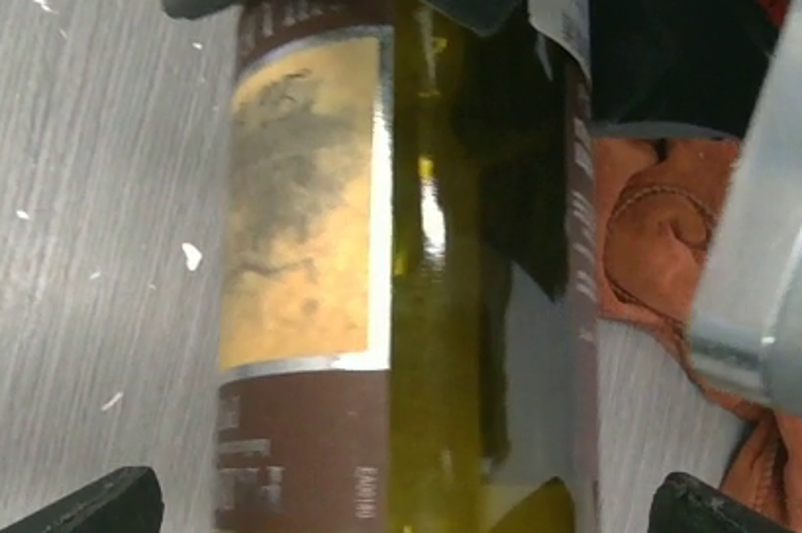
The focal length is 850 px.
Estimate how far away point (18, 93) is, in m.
0.312
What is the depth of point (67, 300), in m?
0.322
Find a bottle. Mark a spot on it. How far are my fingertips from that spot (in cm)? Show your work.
Where the fingertips would meet: pixel (395, 489), depth ≈ 14.9 cm
Bottle: pixel (408, 247), depth ≈ 13.6 cm
Forward = object depth - fingertip depth = 13.6 - 14.9 = -1.3 cm
Right of the fingertips ≈ 0.2 cm
Down from the fingertips ≈ -4.0 cm
Total distance = sqrt(forward^2 + right^2 + down^2) = sqrt((-1.3)^2 + 0.2^2 + (-4.0)^2) = 4.2 cm
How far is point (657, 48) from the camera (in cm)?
17.6
